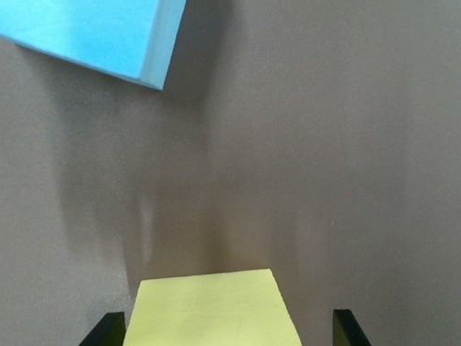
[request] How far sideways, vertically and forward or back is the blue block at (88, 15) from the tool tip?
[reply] left: 3.0 centimetres, up: 11.1 centimetres, back: 6.5 centimetres
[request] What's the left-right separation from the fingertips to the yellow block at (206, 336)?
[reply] left: 0.5 centimetres
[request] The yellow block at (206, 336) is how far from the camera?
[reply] about 12.0 centimetres
